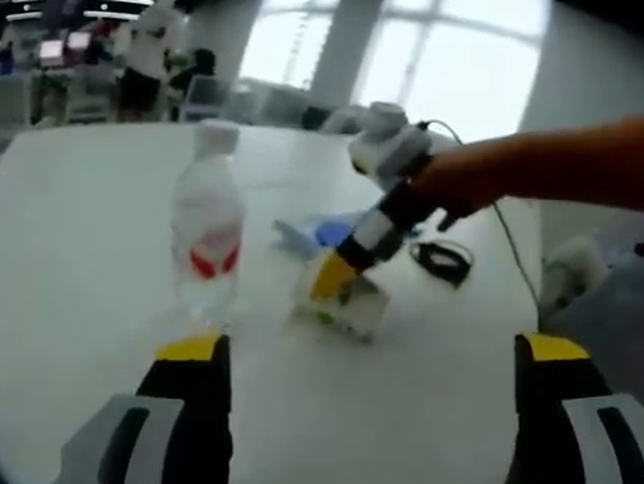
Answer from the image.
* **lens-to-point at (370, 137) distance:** 26.9 centimetres
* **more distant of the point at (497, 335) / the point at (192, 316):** the point at (497, 335)
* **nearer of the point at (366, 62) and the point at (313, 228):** the point at (313, 228)
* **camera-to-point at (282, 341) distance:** 26.4 centimetres
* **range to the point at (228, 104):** 262.8 centimetres
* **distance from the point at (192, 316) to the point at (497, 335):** 36.2 centimetres
